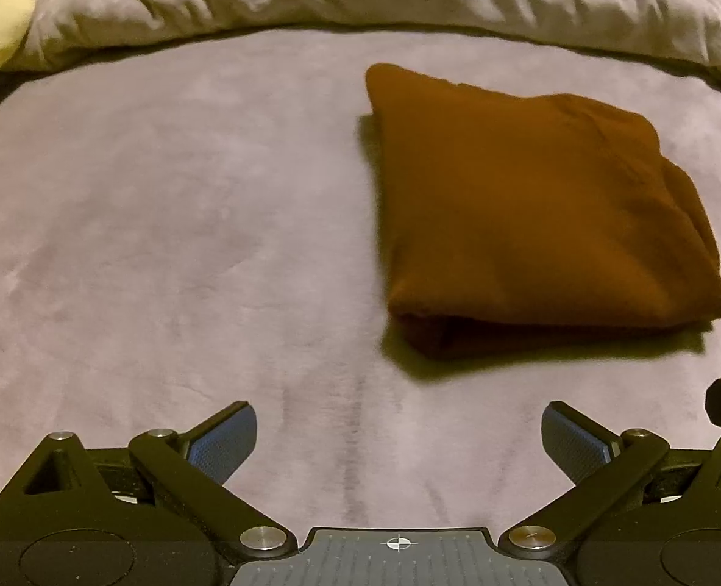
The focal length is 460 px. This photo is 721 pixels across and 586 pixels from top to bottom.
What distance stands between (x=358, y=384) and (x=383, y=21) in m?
0.479

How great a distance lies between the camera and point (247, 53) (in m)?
0.470

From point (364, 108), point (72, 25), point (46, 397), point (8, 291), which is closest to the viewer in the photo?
point (46, 397)

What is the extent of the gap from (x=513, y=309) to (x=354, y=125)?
0.239 m

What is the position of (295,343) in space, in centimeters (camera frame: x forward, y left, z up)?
(24.8, 3.6, -2.7)

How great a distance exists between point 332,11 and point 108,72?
0.299 meters

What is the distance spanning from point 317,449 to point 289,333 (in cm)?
6.9

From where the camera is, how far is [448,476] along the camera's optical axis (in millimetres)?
200

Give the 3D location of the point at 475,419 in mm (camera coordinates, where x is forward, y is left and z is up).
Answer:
(216, -57, -64)

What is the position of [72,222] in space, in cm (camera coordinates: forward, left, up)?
(31.1, 23.4, 5.6)

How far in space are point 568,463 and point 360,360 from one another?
14.2 cm

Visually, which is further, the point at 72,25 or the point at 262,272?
the point at 72,25

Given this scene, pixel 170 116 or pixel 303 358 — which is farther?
pixel 170 116

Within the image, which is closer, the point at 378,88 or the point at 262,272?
the point at 262,272

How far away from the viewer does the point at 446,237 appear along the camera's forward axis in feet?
0.706

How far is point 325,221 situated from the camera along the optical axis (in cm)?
30.5

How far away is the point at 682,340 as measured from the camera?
0.236m

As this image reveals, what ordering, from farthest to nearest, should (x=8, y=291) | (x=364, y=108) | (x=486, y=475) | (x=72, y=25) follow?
1. (x=72, y=25)
2. (x=364, y=108)
3. (x=8, y=291)
4. (x=486, y=475)

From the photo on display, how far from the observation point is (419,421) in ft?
0.714

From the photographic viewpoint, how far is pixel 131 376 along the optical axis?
23.5 cm

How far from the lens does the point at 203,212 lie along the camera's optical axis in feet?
1.028

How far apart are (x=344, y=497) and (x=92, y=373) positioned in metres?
0.164

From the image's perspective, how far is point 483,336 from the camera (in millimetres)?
231
